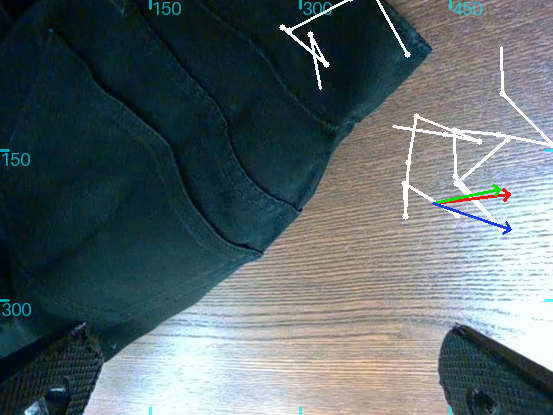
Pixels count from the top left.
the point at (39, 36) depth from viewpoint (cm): 18.6
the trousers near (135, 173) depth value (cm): 19.9
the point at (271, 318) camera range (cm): 24.4
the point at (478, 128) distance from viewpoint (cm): 16.6
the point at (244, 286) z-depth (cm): 24.0
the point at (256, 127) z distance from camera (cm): 17.6
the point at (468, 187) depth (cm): 17.6
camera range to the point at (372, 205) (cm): 19.4
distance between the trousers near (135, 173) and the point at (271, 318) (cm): 12.4
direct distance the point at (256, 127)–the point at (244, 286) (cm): 11.0
